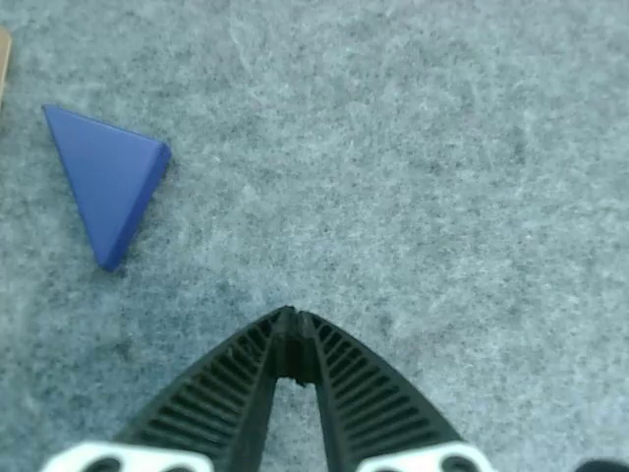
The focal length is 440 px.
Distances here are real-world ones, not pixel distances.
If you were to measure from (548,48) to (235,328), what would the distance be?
151 mm

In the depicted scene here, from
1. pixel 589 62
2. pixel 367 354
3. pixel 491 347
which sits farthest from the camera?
pixel 589 62

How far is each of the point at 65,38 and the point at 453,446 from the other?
193mm

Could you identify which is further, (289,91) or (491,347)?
(289,91)

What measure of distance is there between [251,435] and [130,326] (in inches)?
2.94

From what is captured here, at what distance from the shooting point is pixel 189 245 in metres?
0.15

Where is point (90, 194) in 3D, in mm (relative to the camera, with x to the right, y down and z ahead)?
(-77, -14, 147)

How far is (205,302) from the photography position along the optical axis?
14.6 cm

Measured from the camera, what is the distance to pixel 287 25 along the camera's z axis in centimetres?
17.0

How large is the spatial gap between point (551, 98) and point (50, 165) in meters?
0.18

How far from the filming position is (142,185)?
0.483ft

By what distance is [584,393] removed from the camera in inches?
5.36

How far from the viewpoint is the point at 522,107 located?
0.521ft

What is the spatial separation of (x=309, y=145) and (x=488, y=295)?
0.08 metres

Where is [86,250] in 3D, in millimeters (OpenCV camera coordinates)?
(-81, 5, 152)

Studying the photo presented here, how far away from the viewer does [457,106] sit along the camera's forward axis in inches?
6.30

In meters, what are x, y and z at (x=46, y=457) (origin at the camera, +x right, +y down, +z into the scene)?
(-0.086, 0.068, 0.136)

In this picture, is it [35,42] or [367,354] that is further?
[35,42]

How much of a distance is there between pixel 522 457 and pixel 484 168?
92mm

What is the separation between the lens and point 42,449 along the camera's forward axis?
137 mm

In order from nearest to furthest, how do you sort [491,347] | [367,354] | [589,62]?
[367,354]
[491,347]
[589,62]

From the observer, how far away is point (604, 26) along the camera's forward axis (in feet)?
0.54

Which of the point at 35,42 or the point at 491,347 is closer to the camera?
the point at 491,347
